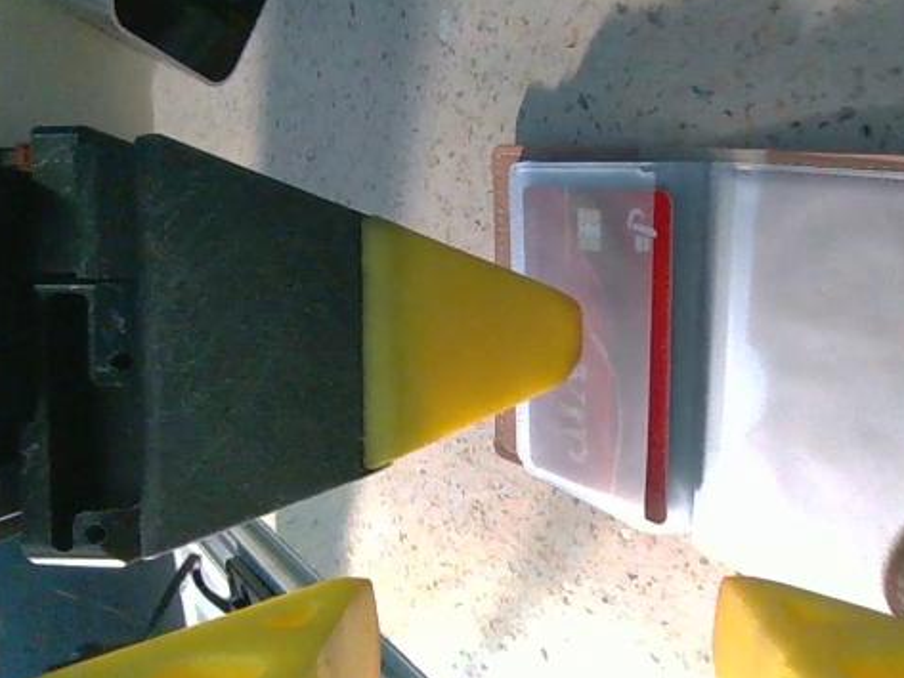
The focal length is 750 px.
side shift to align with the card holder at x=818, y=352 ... right: 57 mm
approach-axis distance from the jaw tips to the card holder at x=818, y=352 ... 69 mm
